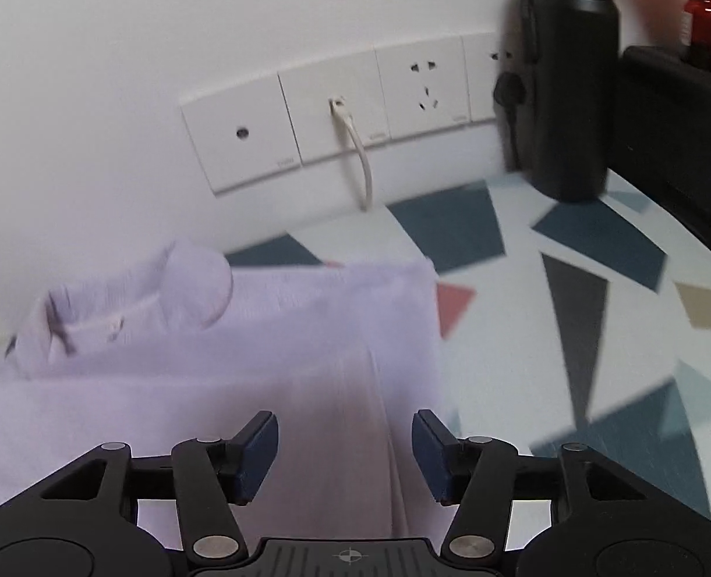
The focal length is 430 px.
| the point at (396, 420) depth | 24.0 cm. |
| the point at (650, 199) z distance from camera | 37.9 cm. |
| estimated depth of the point at (161, 280) | 33.8 cm. |
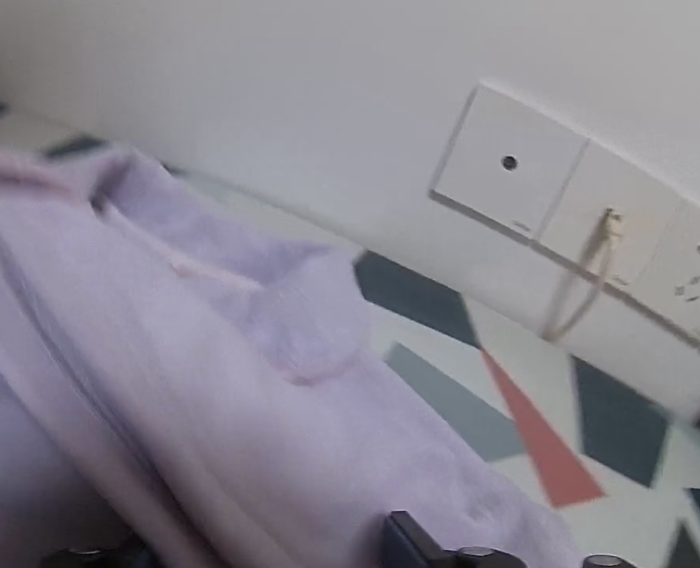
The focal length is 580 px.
| the point at (662, 487) depth | 35.3 cm. |
| the point at (397, 340) z distance from camera | 37.5 cm. |
| estimated depth of the point at (124, 100) | 47.3 cm. |
